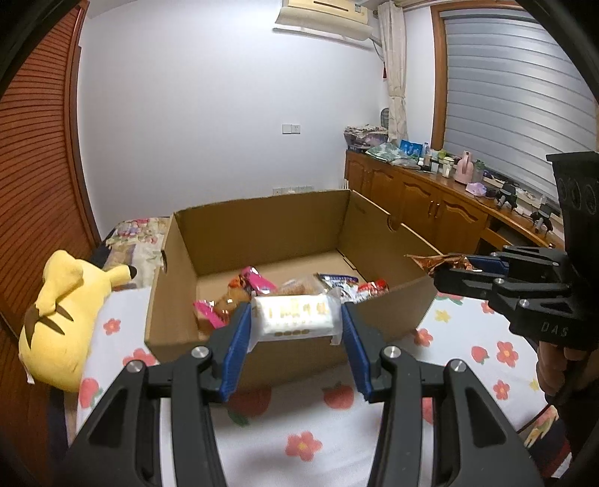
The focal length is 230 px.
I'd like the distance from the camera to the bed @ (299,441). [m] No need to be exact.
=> 0.17 m
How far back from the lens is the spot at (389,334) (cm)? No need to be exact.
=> 25 cm
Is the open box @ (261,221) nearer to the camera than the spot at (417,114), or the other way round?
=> the open box @ (261,221)
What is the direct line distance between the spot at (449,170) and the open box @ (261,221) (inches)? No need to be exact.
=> 65 in
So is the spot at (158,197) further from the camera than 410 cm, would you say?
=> no
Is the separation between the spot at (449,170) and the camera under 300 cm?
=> yes
